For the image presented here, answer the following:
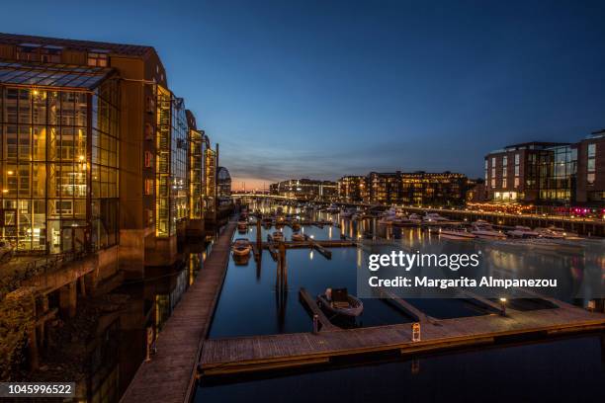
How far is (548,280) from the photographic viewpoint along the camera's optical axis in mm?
34125

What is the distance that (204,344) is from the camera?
16.7m

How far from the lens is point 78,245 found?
24328 millimetres

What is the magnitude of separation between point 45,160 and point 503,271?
4577 cm

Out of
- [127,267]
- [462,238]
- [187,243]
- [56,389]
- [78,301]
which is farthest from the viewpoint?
[462,238]

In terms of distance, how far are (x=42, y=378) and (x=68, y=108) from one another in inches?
744

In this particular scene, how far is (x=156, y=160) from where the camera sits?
34.0m

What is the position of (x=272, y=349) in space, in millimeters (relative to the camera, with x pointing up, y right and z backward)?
(-7174, -1464, -16219)

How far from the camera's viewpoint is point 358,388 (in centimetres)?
1566

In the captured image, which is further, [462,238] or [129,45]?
[462,238]

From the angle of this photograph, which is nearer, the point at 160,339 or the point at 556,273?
the point at 160,339

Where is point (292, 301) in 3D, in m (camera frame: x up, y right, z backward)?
(-8.20, -0.85, -27.30)

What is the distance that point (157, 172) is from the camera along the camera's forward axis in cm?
3478

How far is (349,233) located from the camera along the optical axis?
241 ft

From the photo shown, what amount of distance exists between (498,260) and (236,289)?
118 ft

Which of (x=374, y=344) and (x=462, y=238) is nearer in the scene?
(x=374, y=344)

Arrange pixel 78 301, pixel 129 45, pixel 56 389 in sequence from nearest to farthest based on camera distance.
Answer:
pixel 56 389 < pixel 78 301 < pixel 129 45

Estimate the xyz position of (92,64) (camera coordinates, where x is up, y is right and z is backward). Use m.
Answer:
(12.45, -19.11, -30.39)

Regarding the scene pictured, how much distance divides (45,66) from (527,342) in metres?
39.2

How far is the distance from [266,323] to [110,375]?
995cm

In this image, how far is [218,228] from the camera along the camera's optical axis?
75938 millimetres

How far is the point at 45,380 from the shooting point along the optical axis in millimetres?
14266

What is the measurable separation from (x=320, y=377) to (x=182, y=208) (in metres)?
39.4
